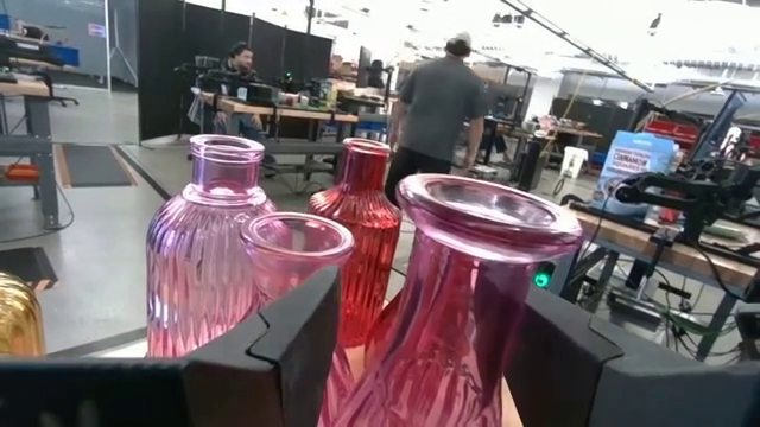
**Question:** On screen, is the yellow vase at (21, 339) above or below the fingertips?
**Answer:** Below

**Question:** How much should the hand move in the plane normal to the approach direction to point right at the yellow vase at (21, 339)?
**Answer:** 0.128 m left, 0.025 m down

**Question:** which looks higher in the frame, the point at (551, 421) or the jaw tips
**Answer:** The jaw tips

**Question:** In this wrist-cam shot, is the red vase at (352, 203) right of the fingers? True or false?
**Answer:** False

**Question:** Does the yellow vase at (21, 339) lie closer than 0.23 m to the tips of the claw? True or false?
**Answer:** True

